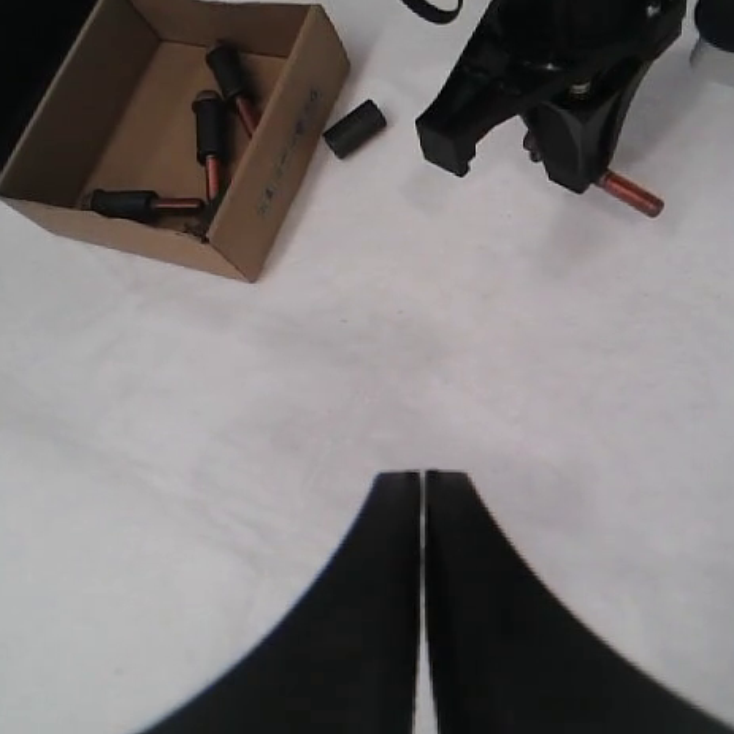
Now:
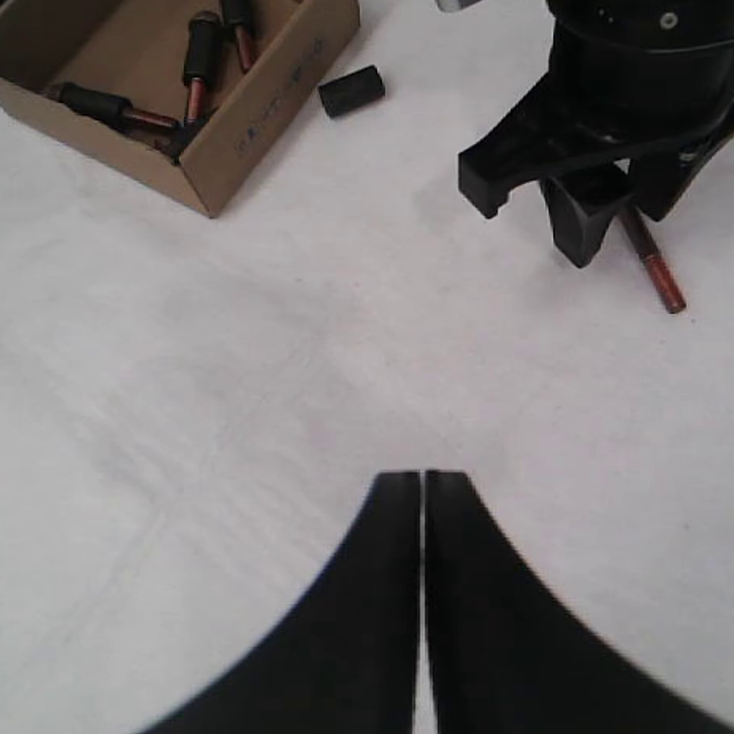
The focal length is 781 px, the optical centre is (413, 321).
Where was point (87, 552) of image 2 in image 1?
[206, 625]
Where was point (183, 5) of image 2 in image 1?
[183, 91]
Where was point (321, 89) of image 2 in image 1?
[325, 135]
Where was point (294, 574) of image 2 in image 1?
hidden
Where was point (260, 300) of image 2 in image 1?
[313, 349]
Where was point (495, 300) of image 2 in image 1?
[537, 295]
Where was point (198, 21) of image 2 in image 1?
[200, 101]
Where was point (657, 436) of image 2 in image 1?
[732, 393]
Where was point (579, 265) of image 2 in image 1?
moved
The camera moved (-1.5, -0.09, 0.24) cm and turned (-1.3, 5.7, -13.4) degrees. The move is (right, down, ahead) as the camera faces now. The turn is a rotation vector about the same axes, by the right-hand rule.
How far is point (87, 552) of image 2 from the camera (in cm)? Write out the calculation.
Match in image 1: (206, 625)
Lens distortion: small
Corrected for the turn = (206, 625) rotated by (1.3, -5.7, 13.4) degrees = (57, 549)
Parallax in x = 57 - 87 = -30 px
Pixels from centre = 57 - 413 = -356 px
Depth = (focal length * move right - pixels from centre * move ahead) / parallax = (781 * (-1.5) - (-356) * 0.24) / (-30) = (-1171.5 - (-85.44)) / (-30) = -1086.06 / (-30) = 36.2 cm
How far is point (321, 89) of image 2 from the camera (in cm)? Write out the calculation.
Match in image 1: (325, 135)
Lens distortion: small
Corrected for the turn = (325, 135) rotated by (1.3, -5.7, 13.4) degrees = (294, 89)
Parallax in x = 294 - 321 = -27 px
Pixels from centre = 294 - 413 = -119 px
Depth = (focal length * move right - pixels from centre * move ahead) / parallax = (781 * (-1.5) - (-119) * 0.24) / (-27) = (-1171.5 - (-28.56)) / (-27) = -1142.94 / (-27) = 42.3 cm
